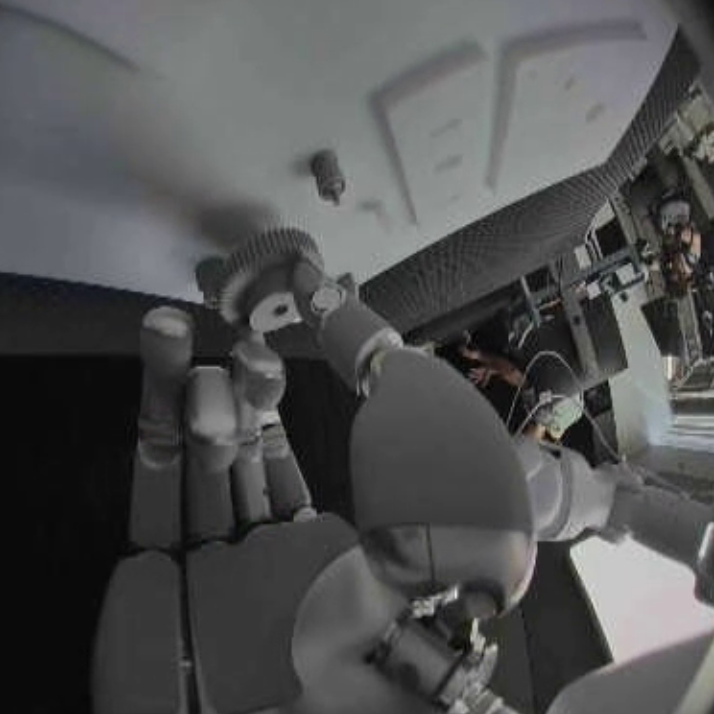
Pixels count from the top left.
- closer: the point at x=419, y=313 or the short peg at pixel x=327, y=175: The short peg at pixel x=327, y=175.
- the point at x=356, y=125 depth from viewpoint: 4.0 in.
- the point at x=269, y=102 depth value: 3.0 in.
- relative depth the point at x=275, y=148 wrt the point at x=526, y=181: -3.4 in.
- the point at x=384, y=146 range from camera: 4.6 in.
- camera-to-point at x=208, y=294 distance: 5.4 in.
